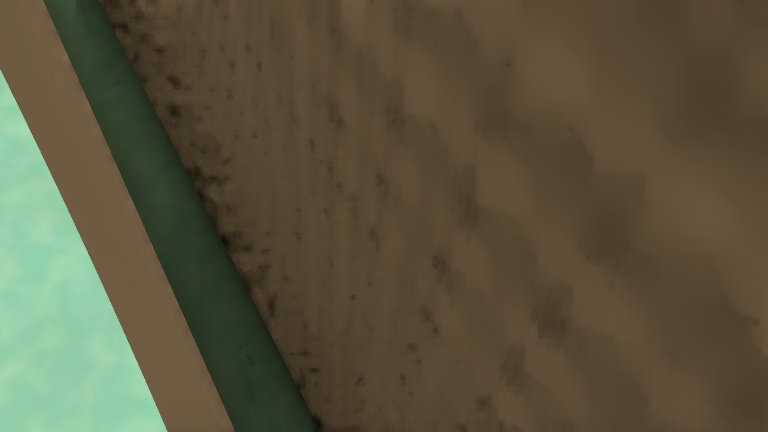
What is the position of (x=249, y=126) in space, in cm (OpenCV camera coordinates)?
(-10.3, -6.9, 47.3)

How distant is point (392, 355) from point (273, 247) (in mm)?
253

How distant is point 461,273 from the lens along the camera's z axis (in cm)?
23.9

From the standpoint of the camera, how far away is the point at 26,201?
100.7 cm

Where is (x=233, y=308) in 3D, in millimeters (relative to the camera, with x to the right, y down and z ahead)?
(-227, 140, 931)

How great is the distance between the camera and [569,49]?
140 millimetres

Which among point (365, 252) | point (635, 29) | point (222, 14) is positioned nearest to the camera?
point (635, 29)

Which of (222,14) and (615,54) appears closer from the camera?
(615,54)

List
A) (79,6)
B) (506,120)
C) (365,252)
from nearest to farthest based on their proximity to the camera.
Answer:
(506,120) < (365,252) < (79,6)

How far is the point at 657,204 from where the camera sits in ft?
0.443

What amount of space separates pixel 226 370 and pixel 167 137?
1.498 ft

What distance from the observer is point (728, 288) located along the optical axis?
0.127 m

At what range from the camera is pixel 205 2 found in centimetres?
44.0

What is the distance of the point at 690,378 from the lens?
0.485 ft

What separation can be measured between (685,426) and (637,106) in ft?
0.277

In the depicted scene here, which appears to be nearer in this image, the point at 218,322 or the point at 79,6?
the point at 218,322

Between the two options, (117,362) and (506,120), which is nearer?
(506,120)

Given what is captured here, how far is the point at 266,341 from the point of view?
90.6cm

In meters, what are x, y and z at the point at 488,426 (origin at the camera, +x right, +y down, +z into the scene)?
(0.047, 0.095, 0.278)

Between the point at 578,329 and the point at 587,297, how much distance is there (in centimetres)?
1.5

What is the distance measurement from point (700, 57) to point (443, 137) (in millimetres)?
104

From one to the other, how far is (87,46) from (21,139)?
249 millimetres

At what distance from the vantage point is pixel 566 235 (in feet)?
0.554
